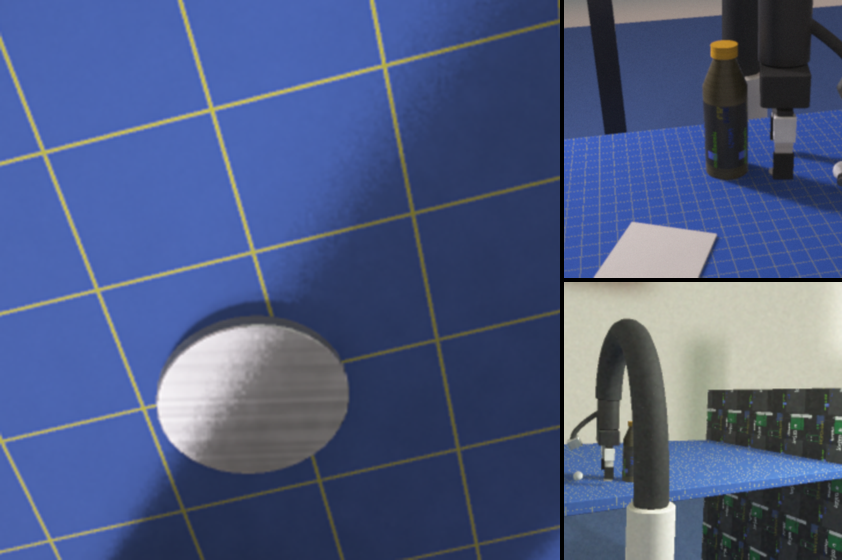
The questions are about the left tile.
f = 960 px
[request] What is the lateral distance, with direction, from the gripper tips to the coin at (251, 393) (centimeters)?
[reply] About 0.4 cm to the right, I think.
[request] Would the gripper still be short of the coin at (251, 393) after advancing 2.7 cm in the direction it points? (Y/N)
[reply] N
